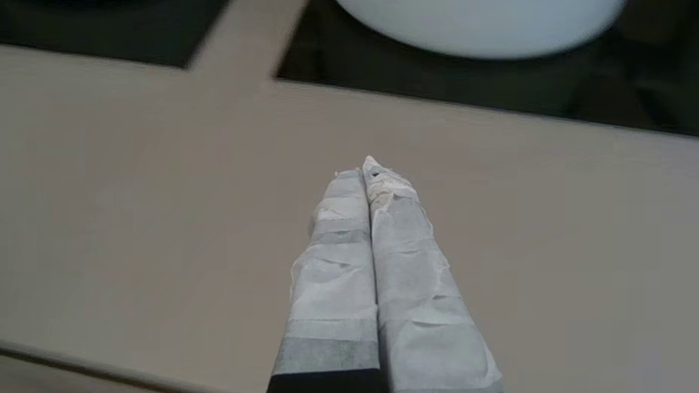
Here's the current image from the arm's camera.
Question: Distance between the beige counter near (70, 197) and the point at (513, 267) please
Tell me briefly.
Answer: Roughly 31.3 centimeters in a straight line.

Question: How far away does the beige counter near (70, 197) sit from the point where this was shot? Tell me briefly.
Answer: The depth is 34.3 centimeters.

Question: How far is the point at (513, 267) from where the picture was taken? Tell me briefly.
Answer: It's about 31.0 centimeters away.

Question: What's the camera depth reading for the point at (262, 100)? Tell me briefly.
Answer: It's about 40.2 centimeters away.

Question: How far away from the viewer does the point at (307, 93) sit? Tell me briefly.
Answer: 40.6 centimeters or so.

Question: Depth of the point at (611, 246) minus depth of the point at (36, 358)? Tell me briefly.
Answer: About 5.2 centimeters further away.

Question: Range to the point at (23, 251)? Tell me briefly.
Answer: It's about 31.4 centimeters away.

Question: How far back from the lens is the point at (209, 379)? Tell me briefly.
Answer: Depth: 26.7 centimeters.

